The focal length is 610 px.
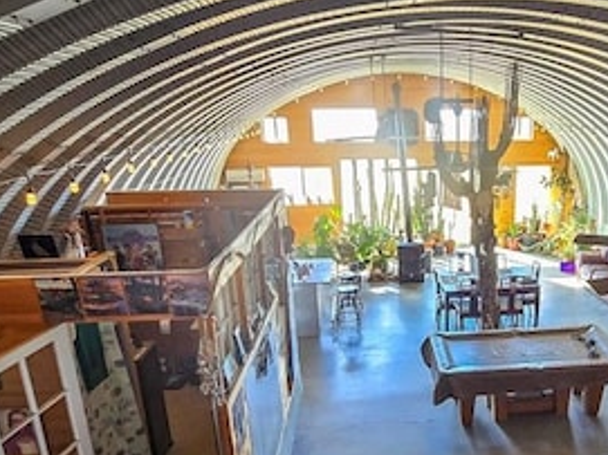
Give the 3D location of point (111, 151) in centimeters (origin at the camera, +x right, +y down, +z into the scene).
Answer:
(-209, -83, 793)

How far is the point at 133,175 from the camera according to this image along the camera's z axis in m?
10.5

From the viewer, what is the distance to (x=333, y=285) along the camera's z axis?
12395mm

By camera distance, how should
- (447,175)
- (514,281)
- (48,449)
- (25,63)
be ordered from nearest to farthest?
1. (25,63)
2. (48,449)
3. (447,175)
4. (514,281)

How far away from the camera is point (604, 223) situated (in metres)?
14.7

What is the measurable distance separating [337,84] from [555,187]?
23.2ft

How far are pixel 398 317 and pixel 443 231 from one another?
6.76 metres

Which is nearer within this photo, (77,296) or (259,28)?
(77,296)

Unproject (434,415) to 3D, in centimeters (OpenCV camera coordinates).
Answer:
(163, 237, 737)

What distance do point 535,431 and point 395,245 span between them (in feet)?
28.4

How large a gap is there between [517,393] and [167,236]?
4358 mm

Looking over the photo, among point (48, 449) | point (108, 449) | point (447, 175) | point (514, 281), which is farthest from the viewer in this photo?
point (514, 281)

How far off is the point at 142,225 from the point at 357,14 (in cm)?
327

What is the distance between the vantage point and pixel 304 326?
10823 mm

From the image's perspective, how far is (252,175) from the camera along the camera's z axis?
734 inches

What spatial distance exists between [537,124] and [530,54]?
904cm

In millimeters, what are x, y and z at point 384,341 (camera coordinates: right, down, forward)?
(1405, 1955, 10308)

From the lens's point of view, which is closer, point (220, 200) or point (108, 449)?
point (108, 449)

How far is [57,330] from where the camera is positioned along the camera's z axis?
445 centimetres

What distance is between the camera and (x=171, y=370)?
826 cm

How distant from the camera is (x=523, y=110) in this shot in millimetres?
16344

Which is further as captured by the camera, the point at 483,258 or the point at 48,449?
the point at 483,258

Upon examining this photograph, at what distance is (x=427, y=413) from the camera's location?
24.5ft
